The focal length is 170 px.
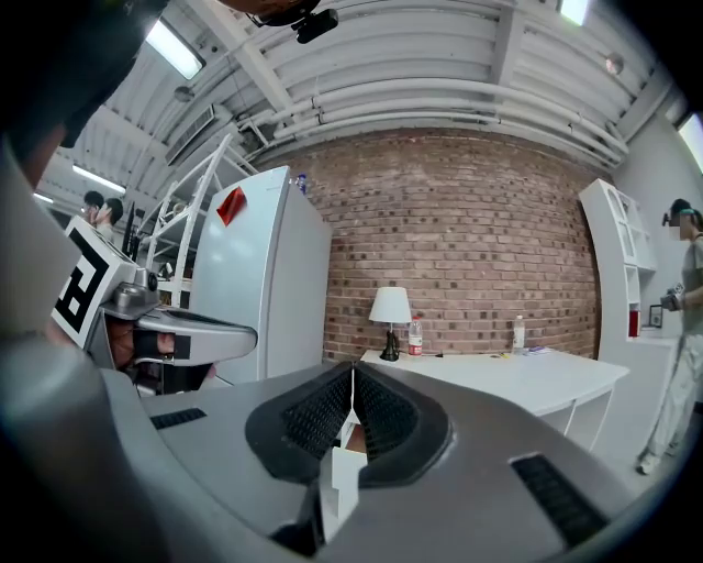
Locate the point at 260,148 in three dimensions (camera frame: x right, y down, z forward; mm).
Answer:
(-921, -1321, 1291)

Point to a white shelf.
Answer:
(615, 252)

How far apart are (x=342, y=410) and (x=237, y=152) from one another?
2.309 m

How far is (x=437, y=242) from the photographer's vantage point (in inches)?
36.31

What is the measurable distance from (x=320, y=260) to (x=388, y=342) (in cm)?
56.0

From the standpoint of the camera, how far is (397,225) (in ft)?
3.292

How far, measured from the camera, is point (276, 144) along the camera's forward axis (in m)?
1.270

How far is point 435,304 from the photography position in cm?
87.8

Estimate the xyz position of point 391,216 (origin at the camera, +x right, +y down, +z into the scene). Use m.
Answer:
(0.256, -0.414, 1.023)

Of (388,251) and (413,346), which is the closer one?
(413,346)

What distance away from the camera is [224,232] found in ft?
1.868

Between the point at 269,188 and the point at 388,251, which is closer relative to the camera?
the point at 269,188

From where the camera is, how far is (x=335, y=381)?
82 millimetres

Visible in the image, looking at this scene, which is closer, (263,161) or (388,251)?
(388,251)

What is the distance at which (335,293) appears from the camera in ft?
3.427

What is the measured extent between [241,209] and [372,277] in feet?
2.509

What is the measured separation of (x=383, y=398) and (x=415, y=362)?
778 mm

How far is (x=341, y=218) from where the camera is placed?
1.116 m
